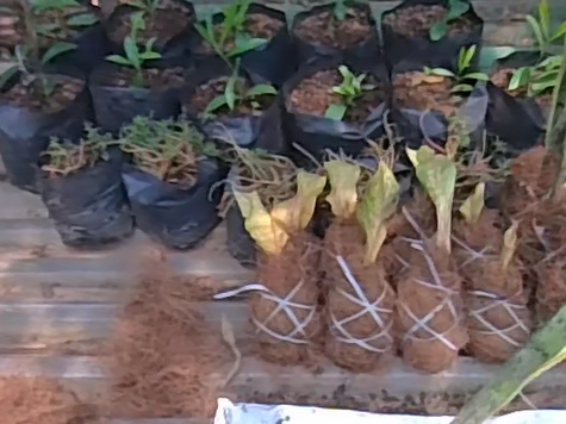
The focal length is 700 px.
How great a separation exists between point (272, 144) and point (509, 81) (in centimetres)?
35.9

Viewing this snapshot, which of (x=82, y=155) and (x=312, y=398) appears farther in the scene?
(x=82, y=155)

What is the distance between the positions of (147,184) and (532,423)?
568 millimetres

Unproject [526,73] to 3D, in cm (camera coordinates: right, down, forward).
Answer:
(34.8, -19.9, 99.4)

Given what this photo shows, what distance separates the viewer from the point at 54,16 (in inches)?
45.16

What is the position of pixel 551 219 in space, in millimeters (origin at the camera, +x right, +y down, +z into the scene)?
(313, 9, 808)

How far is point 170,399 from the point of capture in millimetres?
803

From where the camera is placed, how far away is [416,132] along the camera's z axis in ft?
3.17

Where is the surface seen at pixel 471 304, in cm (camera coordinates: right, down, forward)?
(22.0, 10.8, 81.3)

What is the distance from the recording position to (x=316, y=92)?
1.05 m

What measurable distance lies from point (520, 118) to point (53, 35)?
2.377 feet

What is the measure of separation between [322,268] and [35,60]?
21.03 inches

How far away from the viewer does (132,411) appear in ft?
2.59

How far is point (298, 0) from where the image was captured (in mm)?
1418

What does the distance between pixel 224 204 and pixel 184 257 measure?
0.09 meters

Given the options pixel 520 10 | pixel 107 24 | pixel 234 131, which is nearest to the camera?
pixel 234 131

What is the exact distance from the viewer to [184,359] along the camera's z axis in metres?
0.82

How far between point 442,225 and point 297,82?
343 mm

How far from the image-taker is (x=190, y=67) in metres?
1.11

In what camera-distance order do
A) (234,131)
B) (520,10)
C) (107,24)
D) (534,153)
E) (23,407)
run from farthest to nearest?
1. (520,10)
2. (107,24)
3. (234,131)
4. (534,153)
5. (23,407)

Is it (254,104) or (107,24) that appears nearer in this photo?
(254,104)

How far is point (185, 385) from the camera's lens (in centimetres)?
80.5

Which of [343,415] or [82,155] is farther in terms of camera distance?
[82,155]
